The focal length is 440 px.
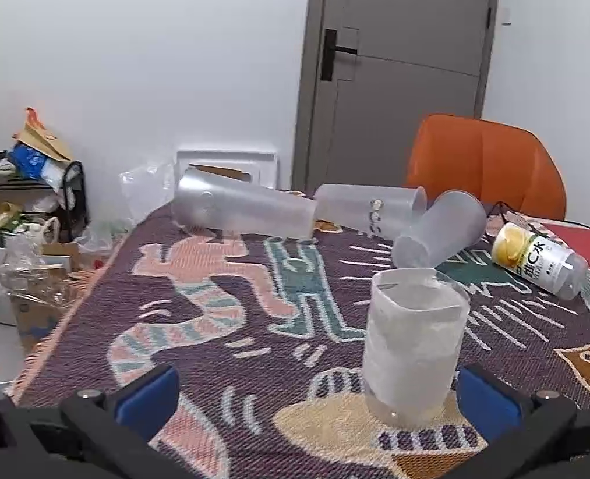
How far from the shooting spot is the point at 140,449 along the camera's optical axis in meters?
0.071

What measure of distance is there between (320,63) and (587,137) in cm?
109.8

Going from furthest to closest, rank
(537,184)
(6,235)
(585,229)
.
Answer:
(6,235)
(537,184)
(585,229)

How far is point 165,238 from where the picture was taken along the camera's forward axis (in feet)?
1.791

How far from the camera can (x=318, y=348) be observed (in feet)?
1.188

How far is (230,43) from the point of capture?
1.691 m

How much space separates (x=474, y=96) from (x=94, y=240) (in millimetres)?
1807

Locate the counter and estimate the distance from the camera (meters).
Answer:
(220,343), 0.354 meters

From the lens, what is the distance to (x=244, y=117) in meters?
1.819

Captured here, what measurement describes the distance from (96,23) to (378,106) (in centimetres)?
131.2

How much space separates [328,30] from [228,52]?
1.404 ft

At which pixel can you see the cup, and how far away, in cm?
(415, 343), 25.1 cm

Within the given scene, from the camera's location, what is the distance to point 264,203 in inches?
21.46

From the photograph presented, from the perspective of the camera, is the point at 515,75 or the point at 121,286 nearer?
the point at 121,286

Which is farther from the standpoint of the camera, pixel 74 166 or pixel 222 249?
pixel 74 166

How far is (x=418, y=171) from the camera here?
36.70 inches

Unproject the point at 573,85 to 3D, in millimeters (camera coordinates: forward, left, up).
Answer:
(1183, -933, 542)

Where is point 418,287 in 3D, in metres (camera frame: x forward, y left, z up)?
(0.289, -0.085, -0.033)

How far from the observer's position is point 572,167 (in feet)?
4.001
